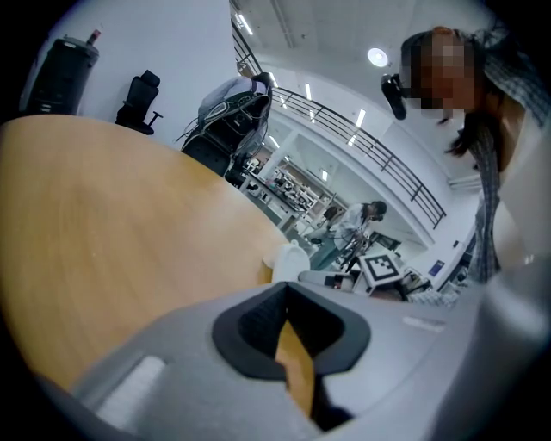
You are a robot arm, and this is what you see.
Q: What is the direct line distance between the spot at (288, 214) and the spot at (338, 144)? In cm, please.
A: 288.9 centimetres
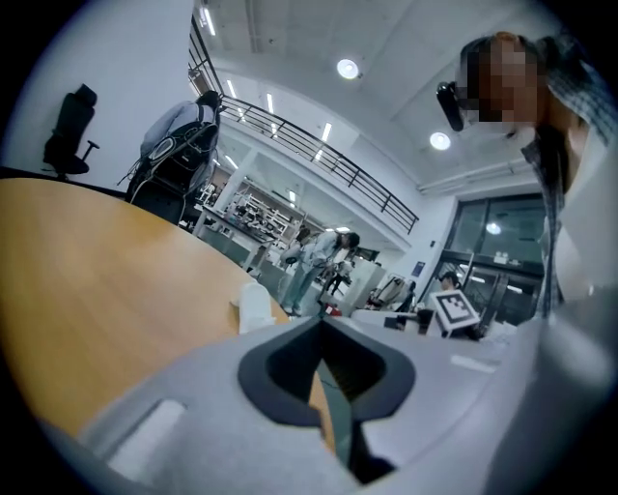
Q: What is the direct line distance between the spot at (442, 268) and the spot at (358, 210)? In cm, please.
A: 339.4 centimetres
